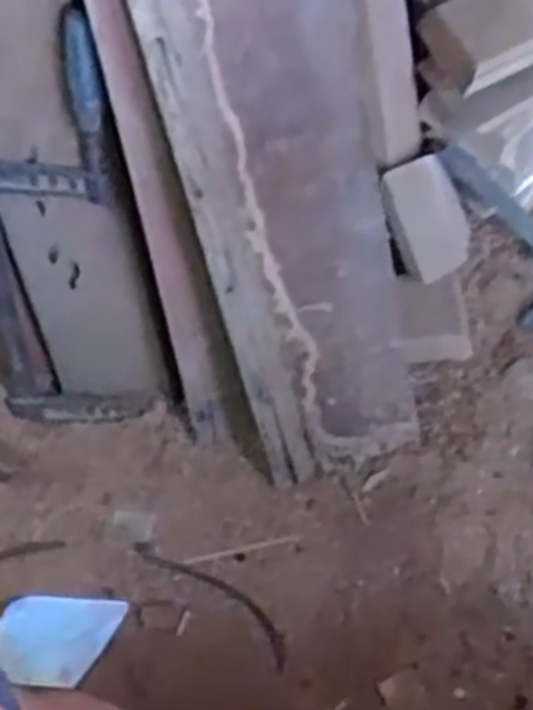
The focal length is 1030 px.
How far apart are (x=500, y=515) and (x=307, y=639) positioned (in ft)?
0.913

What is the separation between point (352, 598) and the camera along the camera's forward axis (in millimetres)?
1223

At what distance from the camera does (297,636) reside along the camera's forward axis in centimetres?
121.0

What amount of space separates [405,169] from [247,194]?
0.391m

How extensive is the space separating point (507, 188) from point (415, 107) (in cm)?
15.5

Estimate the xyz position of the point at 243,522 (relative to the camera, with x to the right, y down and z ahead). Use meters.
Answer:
(-0.027, 0.207, 1.250)

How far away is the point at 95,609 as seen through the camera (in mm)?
1225

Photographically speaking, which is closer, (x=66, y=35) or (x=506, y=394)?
(x=66, y=35)

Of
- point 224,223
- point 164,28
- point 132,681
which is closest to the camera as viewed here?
point 164,28

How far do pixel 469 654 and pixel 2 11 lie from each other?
862mm

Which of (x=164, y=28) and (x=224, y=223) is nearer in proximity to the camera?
(x=164, y=28)

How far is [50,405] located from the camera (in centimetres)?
127.3

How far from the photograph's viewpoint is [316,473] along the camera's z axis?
1240 millimetres

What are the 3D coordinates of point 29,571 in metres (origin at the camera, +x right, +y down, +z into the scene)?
(-0.287, 0.264, 1.238)

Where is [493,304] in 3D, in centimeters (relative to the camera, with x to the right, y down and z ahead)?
(29.8, -6.5, 134.3)

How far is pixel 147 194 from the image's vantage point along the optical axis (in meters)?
1.043

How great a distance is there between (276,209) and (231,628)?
1.678 feet

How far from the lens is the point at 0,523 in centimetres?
124.8

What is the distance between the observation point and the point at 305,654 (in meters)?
1.203

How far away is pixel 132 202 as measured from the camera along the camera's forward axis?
1083mm

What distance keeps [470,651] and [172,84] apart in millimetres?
721

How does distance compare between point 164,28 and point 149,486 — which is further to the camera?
point 149,486

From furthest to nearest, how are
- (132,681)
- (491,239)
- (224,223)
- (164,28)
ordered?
(491,239) > (132,681) > (224,223) > (164,28)
